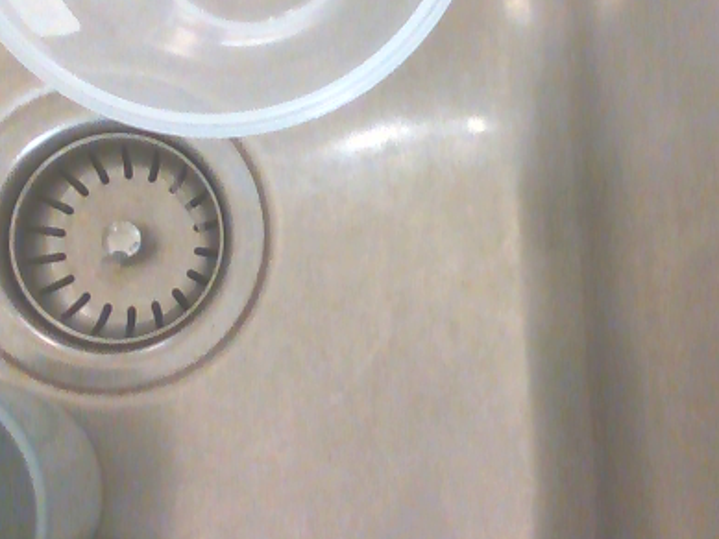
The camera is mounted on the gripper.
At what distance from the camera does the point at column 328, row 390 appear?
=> 0.408 m
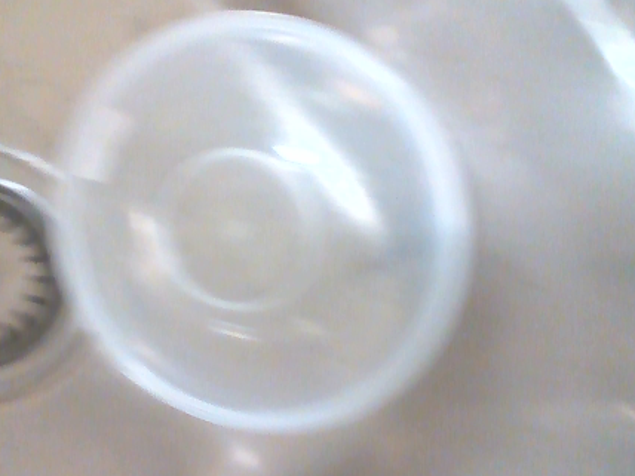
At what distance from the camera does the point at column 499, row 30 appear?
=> 0.409 m
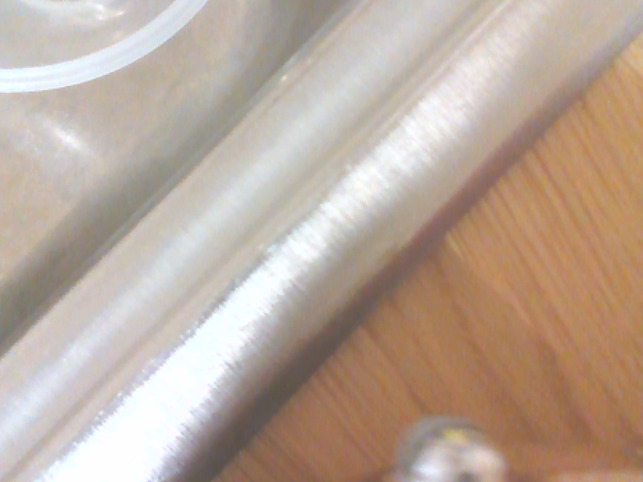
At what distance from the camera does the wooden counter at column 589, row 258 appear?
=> 0.184 m
